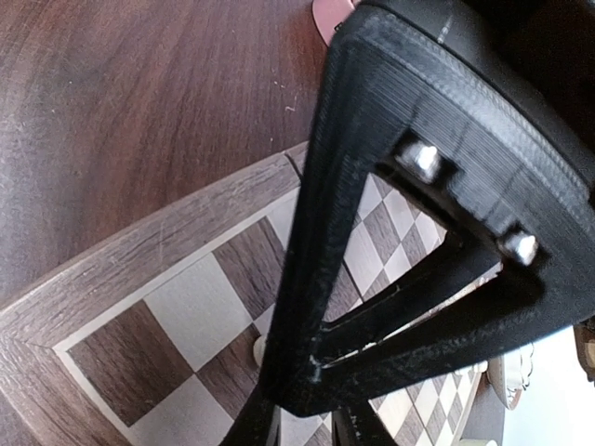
Prompt: For pixel (280, 26) and pixel (49, 168), whose distance to the camera is larger? Tell me briefly.
Response: Farther: pixel (280, 26)

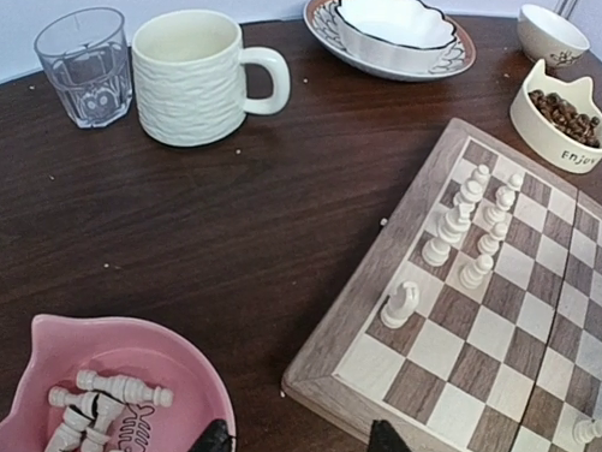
Prompt: For pixel (307, 382) and pixel (1, 242), whose distance to the camera is larger? Tell me briefly.
Response: Farther: pixel (1, 242)

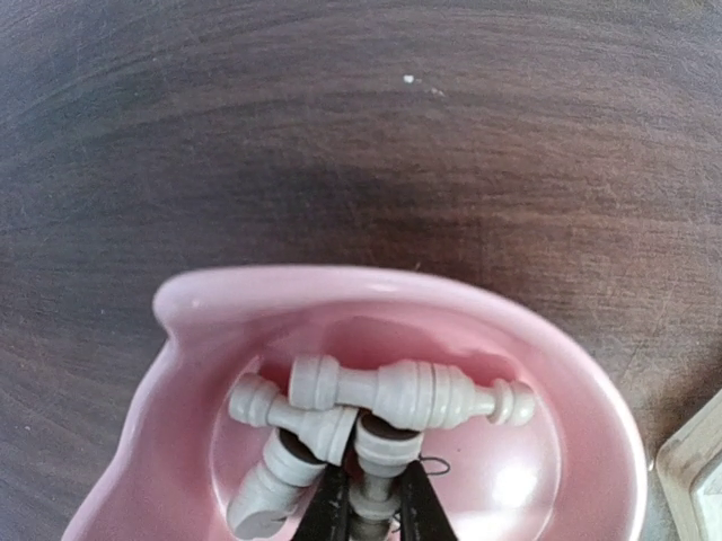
Prompt: For pixel (635, 471) and pixel (362, 245), whose distance to the camera is larger? Tell me briefly.
Response: Farther: pixel (362, 245)

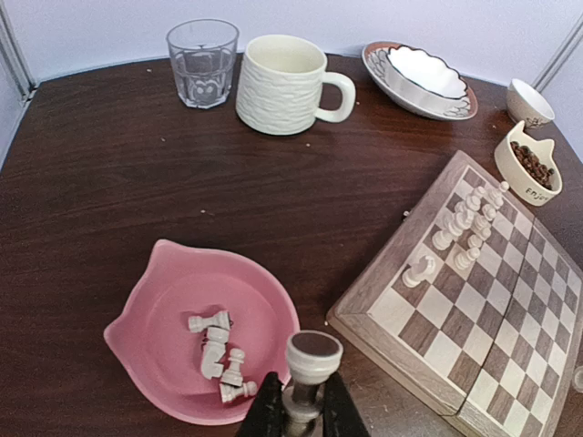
Prompt: For pixel (374, 411) and pixel (329, 267), whose distance to the camera is larger? Tell me briefly.
Response: Farther: pixel (329, 267)

